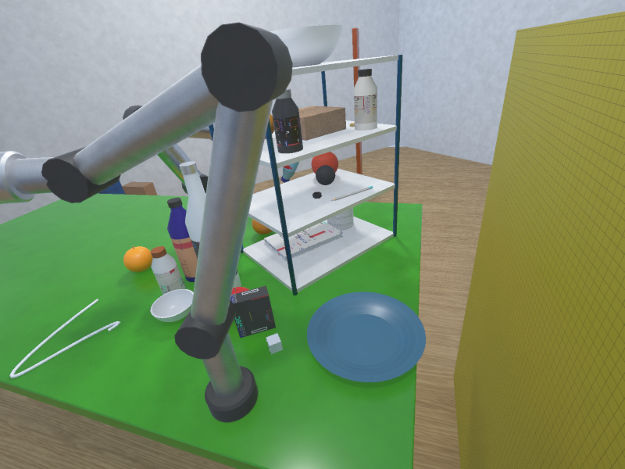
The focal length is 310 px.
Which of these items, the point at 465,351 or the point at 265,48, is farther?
the point at 465,351

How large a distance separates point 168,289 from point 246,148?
1.844ft

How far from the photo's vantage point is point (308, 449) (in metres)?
0.415

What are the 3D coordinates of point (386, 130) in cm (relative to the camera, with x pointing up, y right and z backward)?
(23.5, 16.7, -70.5)

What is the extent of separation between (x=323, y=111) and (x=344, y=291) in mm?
407

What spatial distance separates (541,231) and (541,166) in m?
0.117

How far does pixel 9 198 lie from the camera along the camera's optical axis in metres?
0.380

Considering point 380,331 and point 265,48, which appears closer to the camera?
point 265,48

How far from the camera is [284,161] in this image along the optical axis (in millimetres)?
563

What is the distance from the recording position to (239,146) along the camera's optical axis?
26.4cm

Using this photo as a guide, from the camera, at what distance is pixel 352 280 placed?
0.716 meters

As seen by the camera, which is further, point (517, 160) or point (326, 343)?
point (517, 160)

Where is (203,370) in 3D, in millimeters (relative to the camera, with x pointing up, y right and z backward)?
(-236, -189, -541)

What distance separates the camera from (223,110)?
0.253 metres

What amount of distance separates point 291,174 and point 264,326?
621mm

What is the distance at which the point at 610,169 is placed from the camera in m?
0.346

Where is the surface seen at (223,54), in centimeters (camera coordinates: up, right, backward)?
(12.8, -6.3, -22.1)

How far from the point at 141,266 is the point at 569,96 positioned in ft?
3.076

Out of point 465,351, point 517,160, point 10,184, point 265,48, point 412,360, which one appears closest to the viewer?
point 265,48

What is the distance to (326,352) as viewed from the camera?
53.5cm

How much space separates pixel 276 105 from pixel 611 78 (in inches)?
18.25

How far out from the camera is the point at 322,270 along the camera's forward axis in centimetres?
74.4

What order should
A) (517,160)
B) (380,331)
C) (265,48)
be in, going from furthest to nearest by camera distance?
(517,160) > (380,331) > (265,48)
